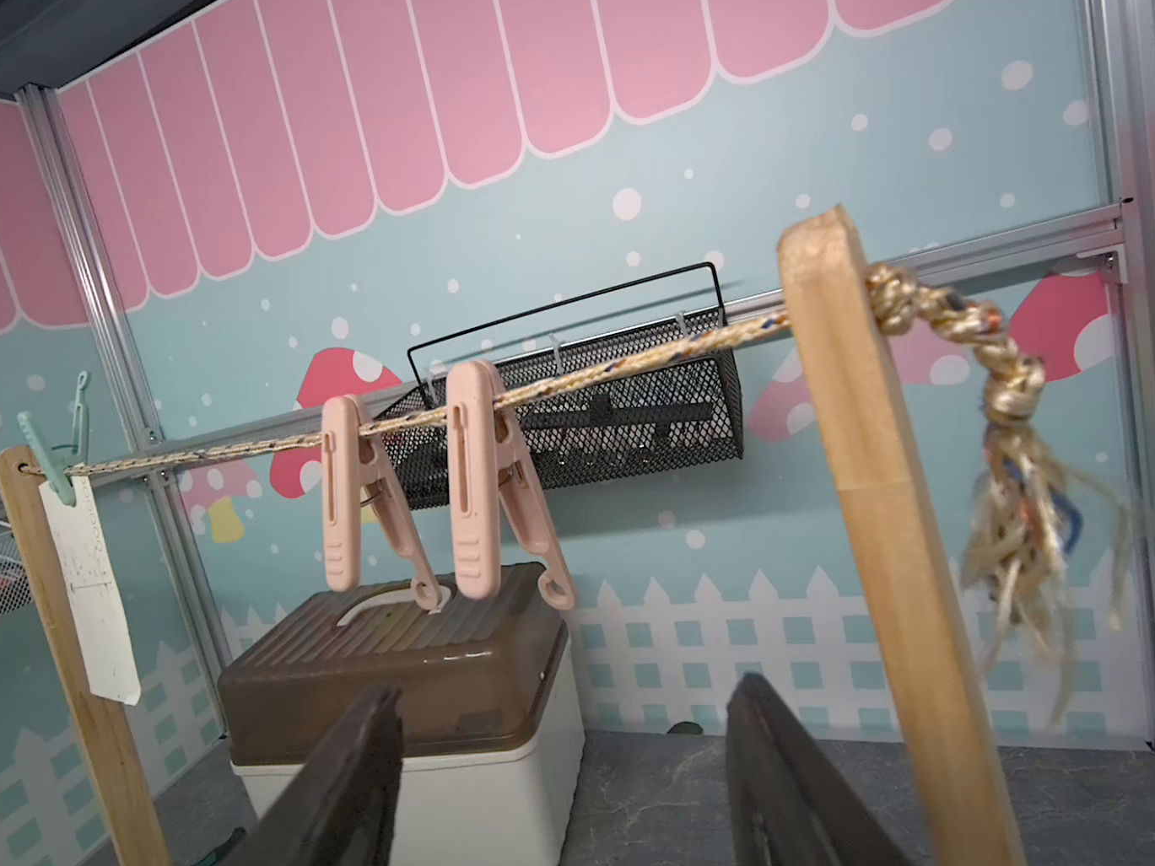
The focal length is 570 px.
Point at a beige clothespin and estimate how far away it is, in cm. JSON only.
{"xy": [488, 454], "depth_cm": 15.2}
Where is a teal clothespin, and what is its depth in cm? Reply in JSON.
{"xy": [49, 461], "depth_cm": 34.6}
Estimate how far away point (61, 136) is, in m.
0.820
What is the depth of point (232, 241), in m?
0.789
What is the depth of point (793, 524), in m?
0.609
